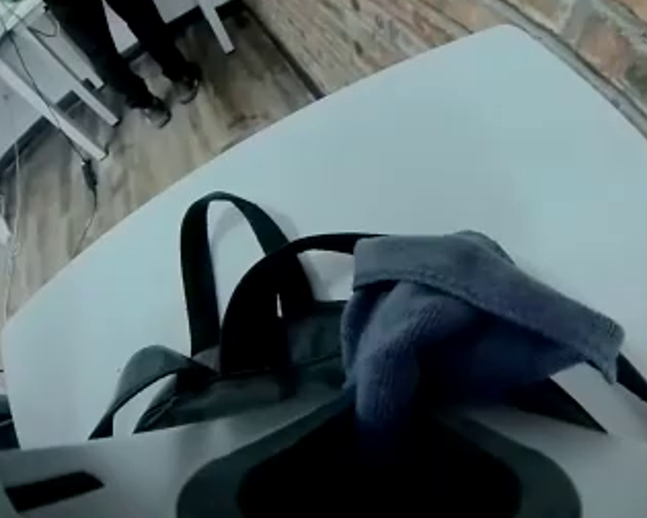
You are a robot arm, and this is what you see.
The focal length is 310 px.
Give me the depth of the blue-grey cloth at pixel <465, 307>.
About 9.5 cm.
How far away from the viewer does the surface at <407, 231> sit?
About 18.3 cm.
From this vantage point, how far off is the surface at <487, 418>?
About 7.5 cm.
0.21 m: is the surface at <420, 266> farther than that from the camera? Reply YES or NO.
NO.
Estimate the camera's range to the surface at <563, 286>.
About 15.0 cm.
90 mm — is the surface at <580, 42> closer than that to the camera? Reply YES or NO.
NO.
